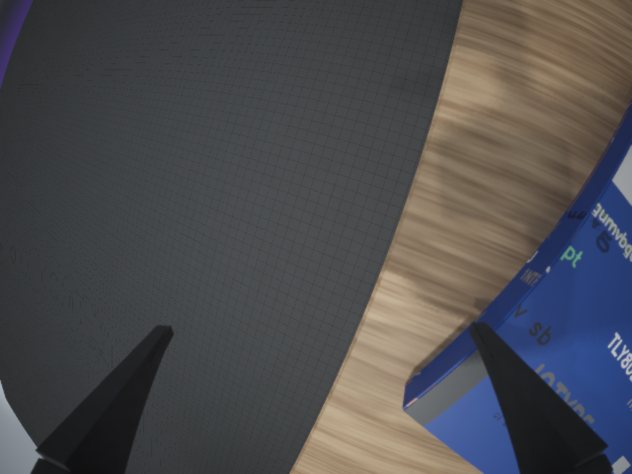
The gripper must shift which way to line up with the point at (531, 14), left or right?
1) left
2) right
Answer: 2)
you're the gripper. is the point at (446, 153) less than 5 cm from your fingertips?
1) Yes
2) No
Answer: 2)
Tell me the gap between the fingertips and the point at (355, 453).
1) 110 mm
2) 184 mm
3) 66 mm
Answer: 1)
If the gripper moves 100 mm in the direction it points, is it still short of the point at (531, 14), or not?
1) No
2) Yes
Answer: 1)
